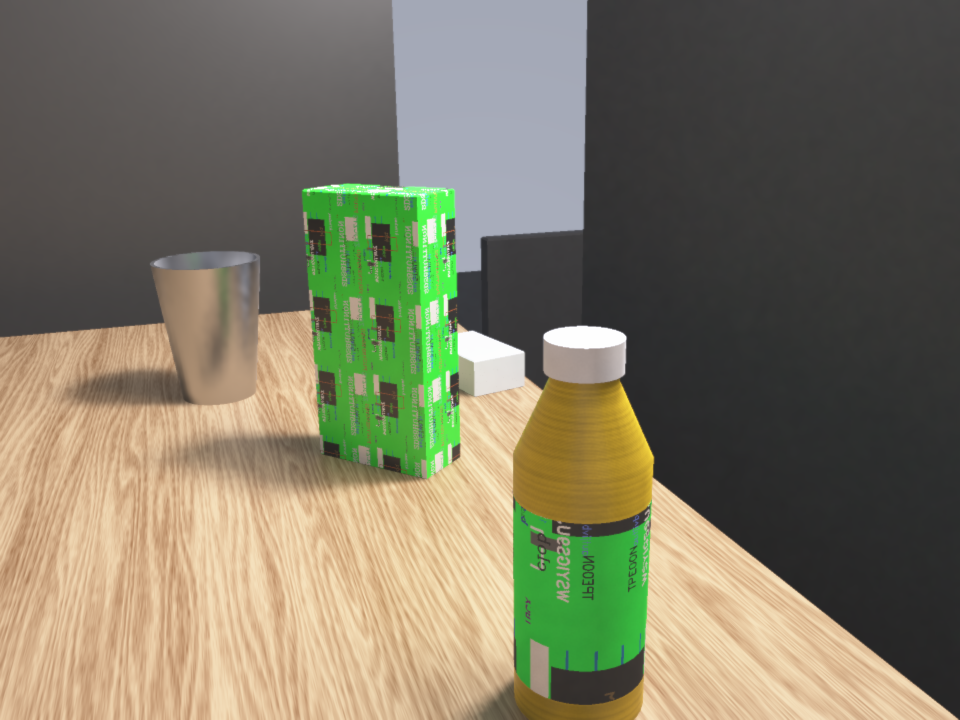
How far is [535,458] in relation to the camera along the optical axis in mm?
323

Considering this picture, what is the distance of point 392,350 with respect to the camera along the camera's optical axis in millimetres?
563

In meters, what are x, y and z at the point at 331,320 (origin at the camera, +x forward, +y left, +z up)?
(0.583, 0.097, 0.026)

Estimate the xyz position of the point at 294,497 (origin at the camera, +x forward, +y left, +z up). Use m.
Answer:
(0.554, 0.116, -0.086)

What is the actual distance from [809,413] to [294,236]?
2.338 feet

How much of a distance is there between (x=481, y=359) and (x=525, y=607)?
15.58 inches

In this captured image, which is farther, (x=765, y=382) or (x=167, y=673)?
(x=765, y=382)

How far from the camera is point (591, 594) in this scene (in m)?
0.326

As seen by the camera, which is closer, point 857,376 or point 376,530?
point 376,530

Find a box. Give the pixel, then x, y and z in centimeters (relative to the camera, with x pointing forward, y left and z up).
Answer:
(385, 324), at (56.1, 6.0, 2.2)

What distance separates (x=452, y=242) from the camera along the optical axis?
0.564 meters

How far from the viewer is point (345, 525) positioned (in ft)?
1.697

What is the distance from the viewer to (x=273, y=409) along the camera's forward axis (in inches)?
27.97

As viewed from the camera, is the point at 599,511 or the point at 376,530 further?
the point at 376,530

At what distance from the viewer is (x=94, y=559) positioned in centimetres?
48.4

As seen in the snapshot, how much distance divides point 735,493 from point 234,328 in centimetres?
49.5

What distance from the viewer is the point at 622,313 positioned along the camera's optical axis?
1052 millimetres

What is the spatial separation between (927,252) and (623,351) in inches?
15.36
